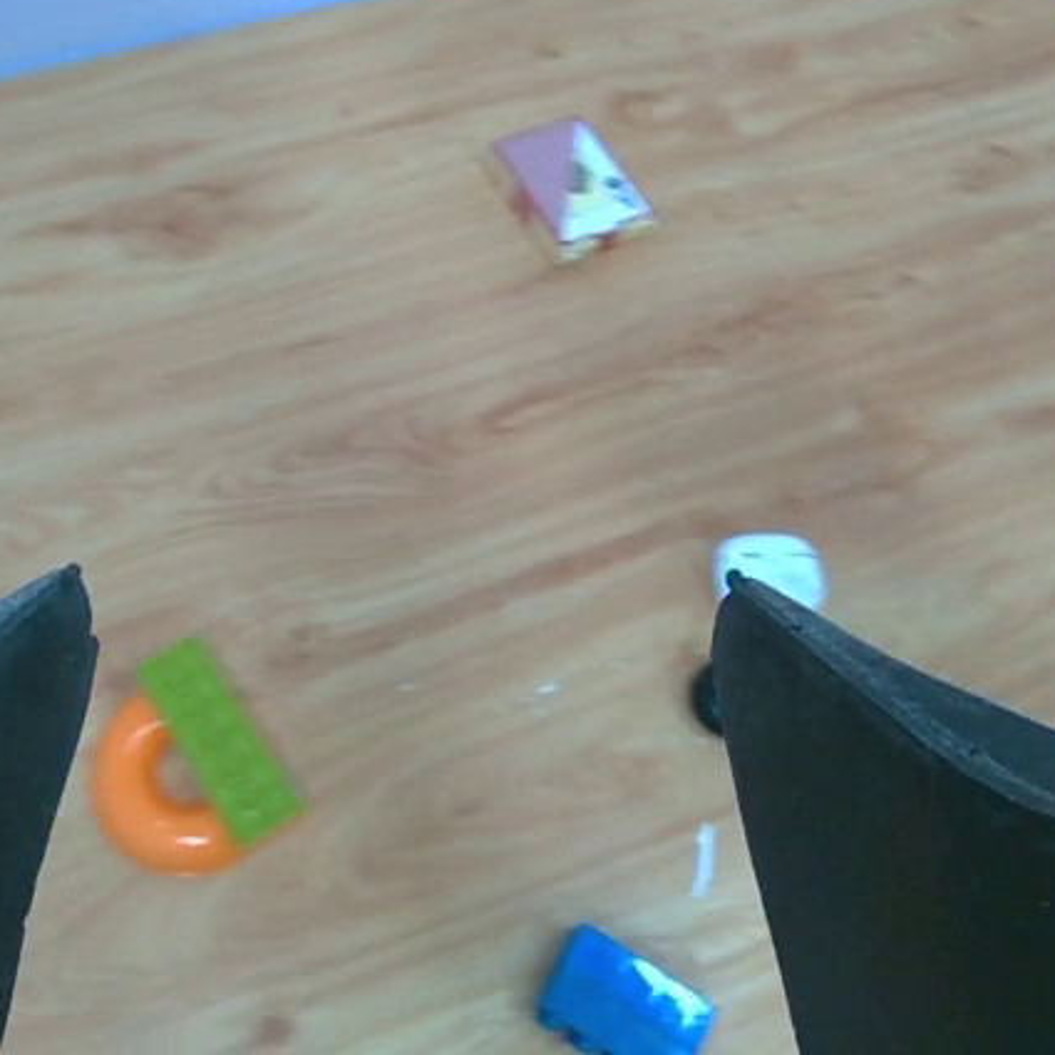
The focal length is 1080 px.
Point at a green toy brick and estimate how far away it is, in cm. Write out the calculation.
Position in the image: (222, 745)
Endpoints: (164, 653), (273, 828)
Span in pixels = √((273 − 164)² + (828 − 653)²) = 206 px
True span ≈ 9.4 cm
Depth = focal length × true span ÷ span in pixels = 1080 × 9.4 ÷ 206 = 49.3 cm
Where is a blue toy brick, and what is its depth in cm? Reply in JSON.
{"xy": [616, 1006], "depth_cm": 44.2}
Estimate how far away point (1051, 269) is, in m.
0.67
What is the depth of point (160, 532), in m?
0.56
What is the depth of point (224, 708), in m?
0.49
